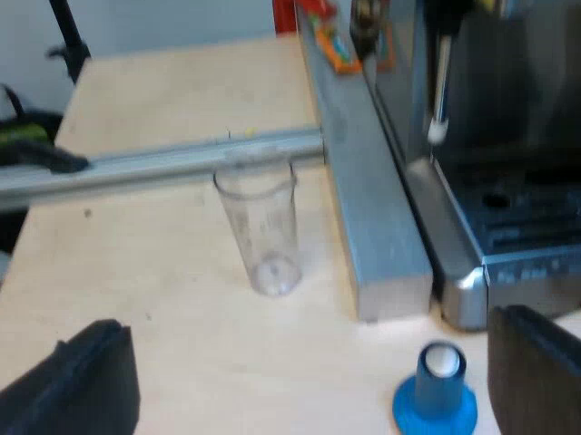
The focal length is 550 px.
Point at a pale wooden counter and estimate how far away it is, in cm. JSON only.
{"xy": [182, 101], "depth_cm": 62.2}
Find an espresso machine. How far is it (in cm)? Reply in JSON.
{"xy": [507, 181], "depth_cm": 40.2}
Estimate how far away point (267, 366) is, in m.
0.378
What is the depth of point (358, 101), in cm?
50.3
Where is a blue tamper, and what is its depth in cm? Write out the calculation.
Location: (436, 397)
Edges: (397, 387), (469, 387)
Apparent span = 469 − 397 = 72 px
Actual span ≈ 4.3 cm
Distance from the camera = focal length × actual span / apparent span = 550 × 4.3 / 72 = 32.8 cm
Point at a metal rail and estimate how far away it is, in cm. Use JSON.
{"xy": [377, 217], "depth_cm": 39.7}
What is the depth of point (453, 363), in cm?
29.1
